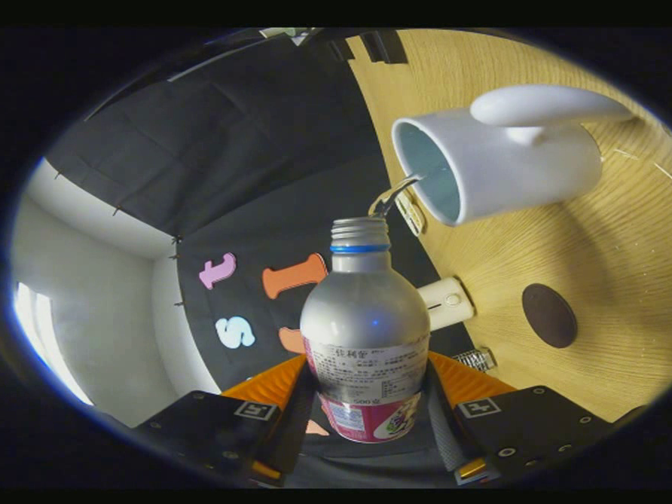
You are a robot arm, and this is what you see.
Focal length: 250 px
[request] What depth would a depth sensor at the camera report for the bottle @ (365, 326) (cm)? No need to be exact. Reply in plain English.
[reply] The depth of the bottle @ (365, 326) is 9cm.
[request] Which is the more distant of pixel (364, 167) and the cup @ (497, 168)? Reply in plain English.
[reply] Checking pixel (364, 167) against the cup @ (497, 168), the farther from the camera turns out to be pixel (364, 167).
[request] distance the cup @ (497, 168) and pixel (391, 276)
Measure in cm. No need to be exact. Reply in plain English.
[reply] The actual distance between the cup @ (497, 168) and pixel (391, 276) is close to 9cm.
